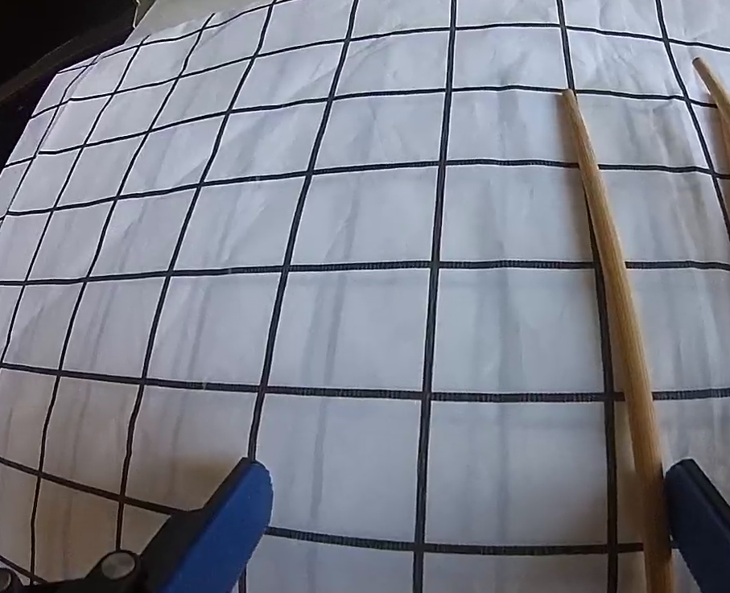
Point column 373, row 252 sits 149 mm from the camera.
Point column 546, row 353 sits 121 mm from the camera.
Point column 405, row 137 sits 168 mm from the camera.
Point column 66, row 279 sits 184 mm from the camera.
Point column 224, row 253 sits 165 mm from the camera.
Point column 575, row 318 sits 123 mm from the camera.
